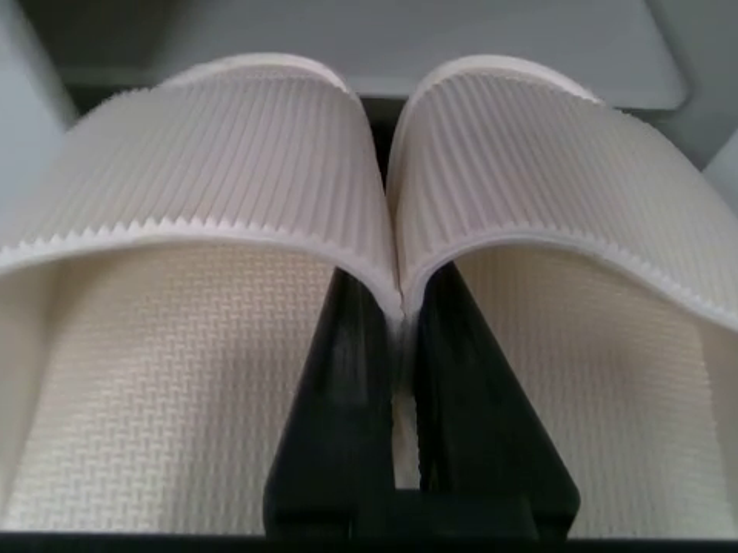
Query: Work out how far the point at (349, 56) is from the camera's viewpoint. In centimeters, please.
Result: 26.2 centimetres
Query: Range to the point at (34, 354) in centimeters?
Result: 13.2 centimetres
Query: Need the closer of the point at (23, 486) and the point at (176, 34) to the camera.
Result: The point at (23, 486)
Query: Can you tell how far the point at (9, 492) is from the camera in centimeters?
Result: 11.9 centimetres
